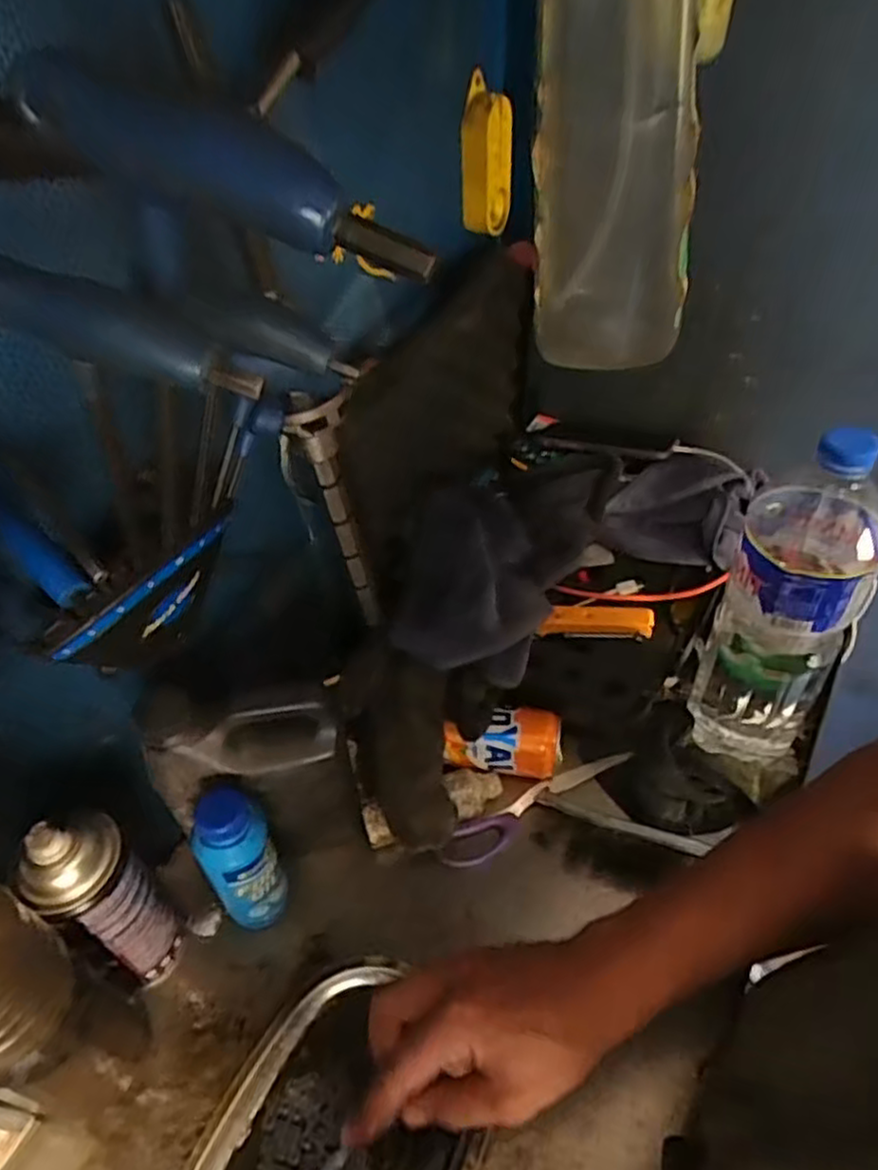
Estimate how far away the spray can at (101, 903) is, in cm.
46.3
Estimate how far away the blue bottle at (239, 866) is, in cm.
49.3
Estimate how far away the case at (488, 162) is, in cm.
62.2
